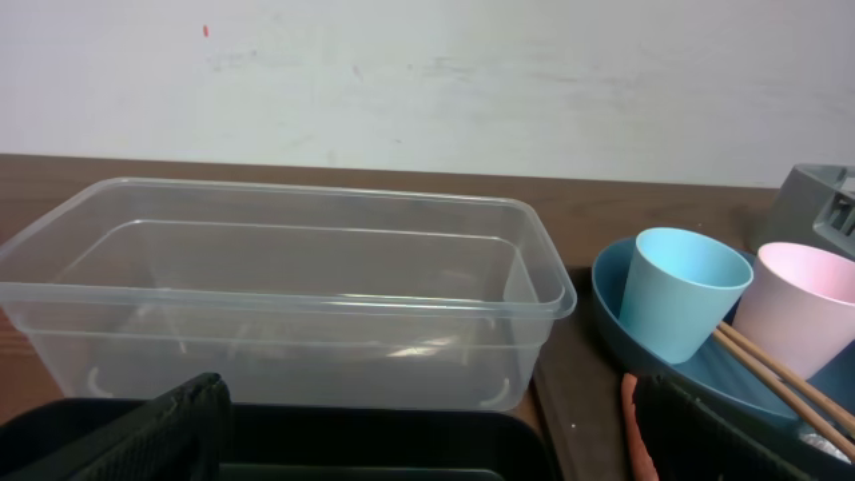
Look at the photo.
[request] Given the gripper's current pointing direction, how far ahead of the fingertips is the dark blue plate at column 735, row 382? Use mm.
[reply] 169
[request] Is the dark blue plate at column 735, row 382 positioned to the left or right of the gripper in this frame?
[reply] right
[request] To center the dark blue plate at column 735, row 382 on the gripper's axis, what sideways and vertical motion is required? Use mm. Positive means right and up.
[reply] (225, -161)
